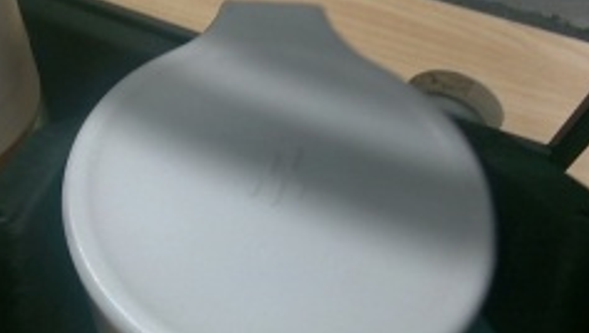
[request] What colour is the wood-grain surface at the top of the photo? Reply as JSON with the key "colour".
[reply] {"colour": "light brown"}
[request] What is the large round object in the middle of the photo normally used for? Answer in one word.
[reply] Covering
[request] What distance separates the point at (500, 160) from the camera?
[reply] 9.4 cm
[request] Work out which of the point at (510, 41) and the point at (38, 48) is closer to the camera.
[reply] The point at (38, 48)
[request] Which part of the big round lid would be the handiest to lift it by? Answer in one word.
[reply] Tab
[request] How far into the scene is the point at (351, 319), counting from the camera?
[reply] 7.0 cm
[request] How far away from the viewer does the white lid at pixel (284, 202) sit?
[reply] 7.9 cm
